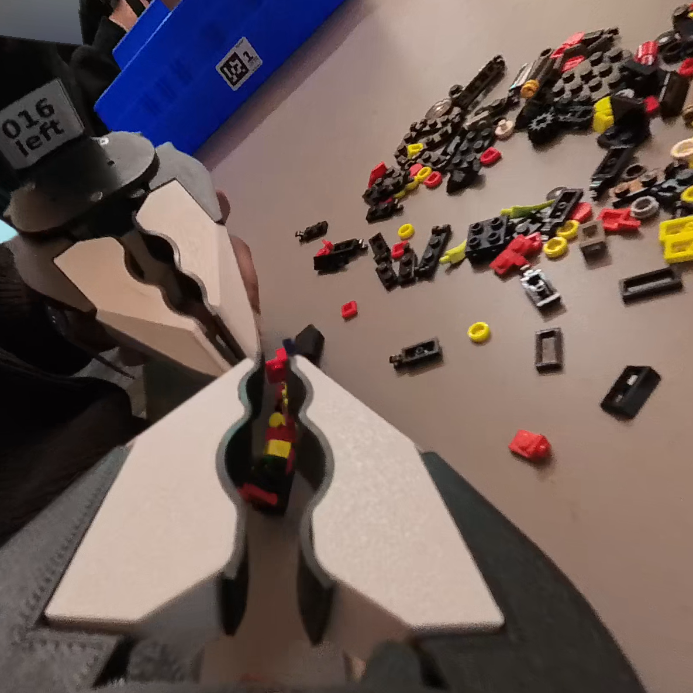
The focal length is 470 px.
- Depth estimate for the point at (388, 297), please.
- 245 millimetres.
- Between the point at (674, 150) and the point at (621, 594), what's closest to the camera?
- The point at (621, 594).
- Estimate the depth separation of the point at (539, 124) relative to the point at (687, 622).
- 121 millimetres.
- Do you think the point at (311, 397) or the point at (248, 538) is closer to the camera?
- The point at (311, 397).
